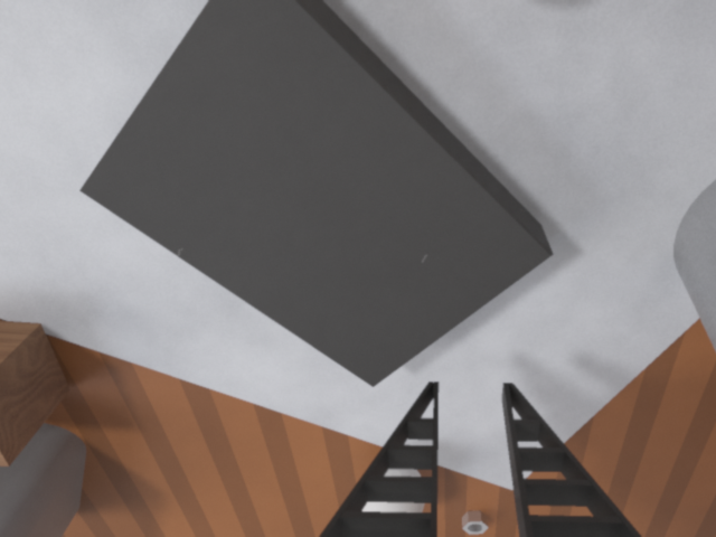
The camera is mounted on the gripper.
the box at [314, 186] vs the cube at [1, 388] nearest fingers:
The box.
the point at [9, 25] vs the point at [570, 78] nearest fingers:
The point at [570, 78].
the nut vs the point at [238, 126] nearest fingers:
The point at [238, 126].
